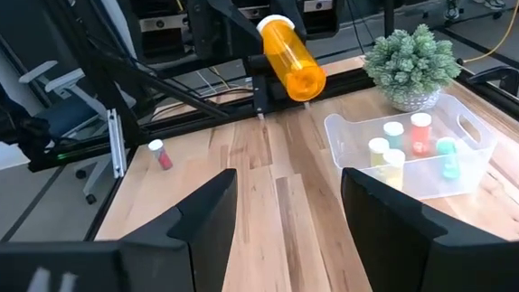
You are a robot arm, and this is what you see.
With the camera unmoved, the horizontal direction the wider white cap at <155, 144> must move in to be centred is right.
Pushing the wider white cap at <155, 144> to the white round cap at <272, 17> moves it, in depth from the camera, closer
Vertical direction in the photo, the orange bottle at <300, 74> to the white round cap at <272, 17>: up.
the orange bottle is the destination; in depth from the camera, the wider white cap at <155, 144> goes closer
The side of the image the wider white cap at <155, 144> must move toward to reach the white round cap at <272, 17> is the right.
